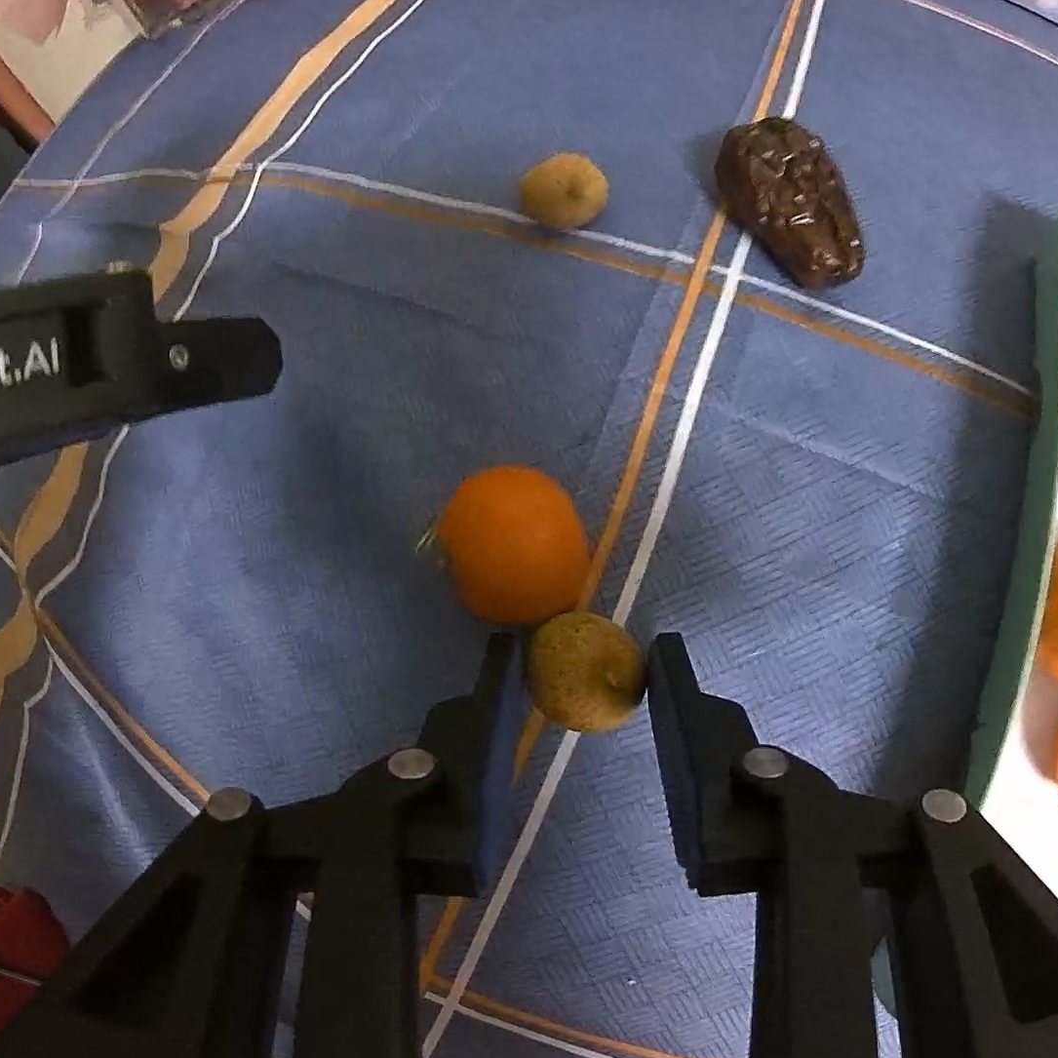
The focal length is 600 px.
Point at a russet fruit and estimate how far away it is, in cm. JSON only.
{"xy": [586, 671], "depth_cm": 11.6}
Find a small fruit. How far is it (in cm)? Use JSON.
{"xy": [565, 190], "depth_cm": 16.3}
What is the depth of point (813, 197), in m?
0.142
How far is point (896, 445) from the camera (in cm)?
14.4
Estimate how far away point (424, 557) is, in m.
0.155
